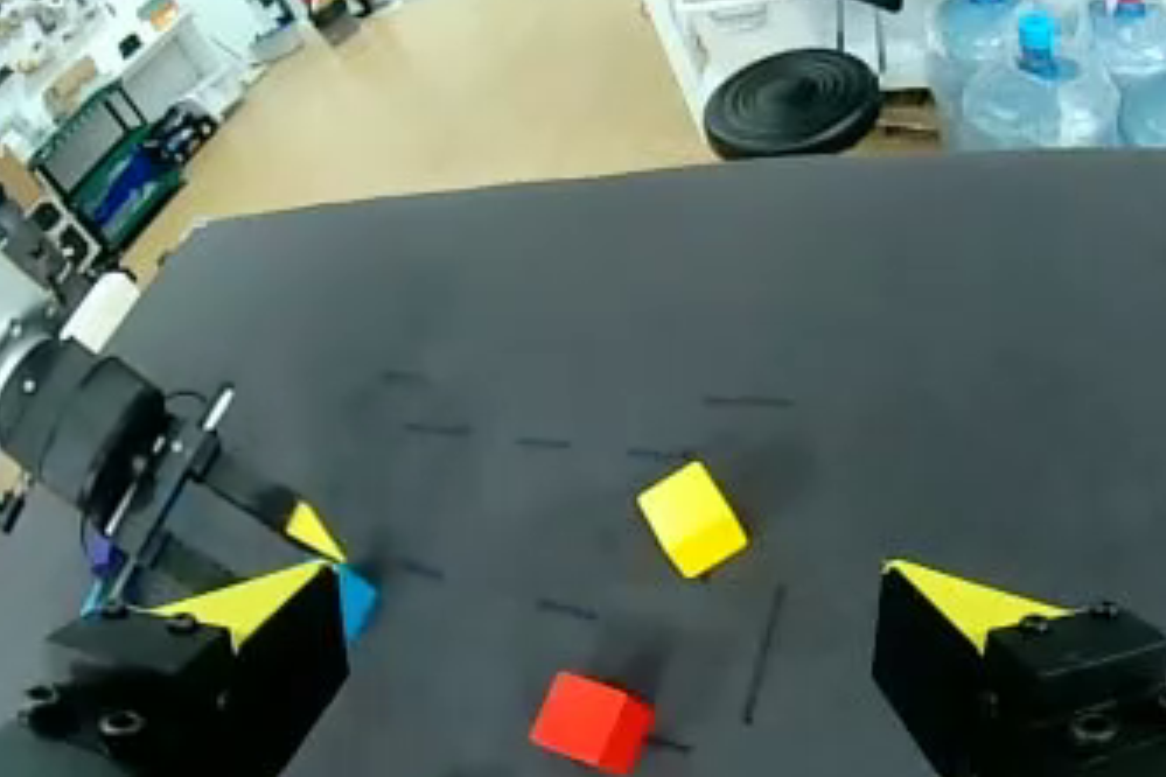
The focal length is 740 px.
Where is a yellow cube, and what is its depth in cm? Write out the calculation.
Location: (695, 523)
Edge pixels: (665, 477), (717, 560)
Apparent span = √((717 - 665)² + (560 - 477)²) = 98 px
Actual span ≈ 4.0 cm
Depth = focal length · actual span / apparent span = 740 · 4.0 / 98 = 30.2 cm
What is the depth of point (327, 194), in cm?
256.0
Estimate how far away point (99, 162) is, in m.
3.50
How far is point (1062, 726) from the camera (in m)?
0.06
